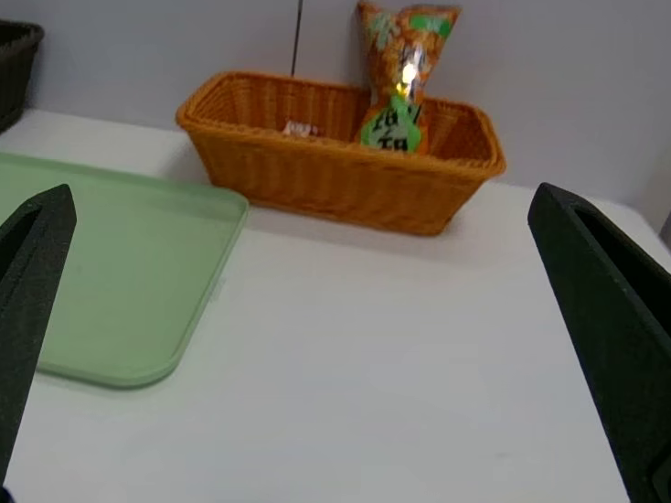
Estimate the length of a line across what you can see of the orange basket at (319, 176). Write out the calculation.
Physical size ≈ 25.8 cm
Edge pixels: (185, 130), (491, 176)
Apparent size = √((491 − 185)² + (176 − 130)²) = 309 px
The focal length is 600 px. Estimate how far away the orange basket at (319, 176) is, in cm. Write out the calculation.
Depth = focal length × physical size ÷ apparent size = 600 × 25.8 ÷ 309 = 50.1 cm
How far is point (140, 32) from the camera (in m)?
0.695
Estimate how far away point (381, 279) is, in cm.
49.0
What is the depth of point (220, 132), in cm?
51.1
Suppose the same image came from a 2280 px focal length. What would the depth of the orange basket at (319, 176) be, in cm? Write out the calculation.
Depth = focal length × physical size ÷ apparent size = 2280 × 25.8 ÷ 309 = 190.4 cm
